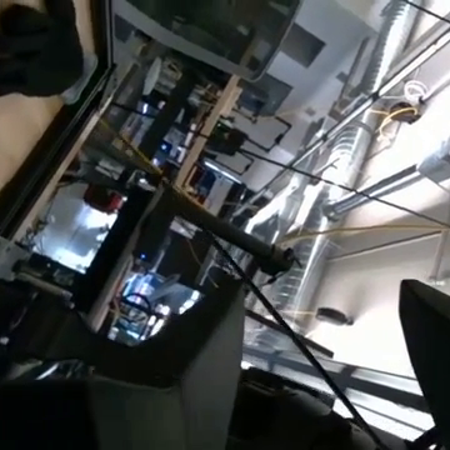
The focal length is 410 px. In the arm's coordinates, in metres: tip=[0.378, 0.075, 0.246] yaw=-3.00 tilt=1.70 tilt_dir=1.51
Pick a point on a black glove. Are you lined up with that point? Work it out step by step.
Black glove: at (36, 70)
Going straight down, the gripper lands: left of the image
Offset right in the image ≈ -0.156 m, ignoring height (the point only appears right of the landing spot because of the viewpoint)
Offset up in the image ≈ -0.343 m
Image right, in the arm's axes = (cos(yaw), sin(yaw)) = (cos(-3.00), sin(-3.00)) = (-0.990, -0.141)
Image up, in the arm's axes = (-sin(yaw), cos(yaw)) = (0.141, -0.990)
Move = offset right · image right + offset up · image up = -0.156 · (-0.990, -0.141) + (-0.343) · (0.141, -0.990) = (0.106, 0.362) m
New position = tip + move = (0.378, 0.075) + (0.106, 0.362) = (0.484, 0.437) m
Distance to move = √(0.106² + 0.362²) = 0.377 m
Lined up (within 0.02 m)? 0.377 ≥ 0.02, so no
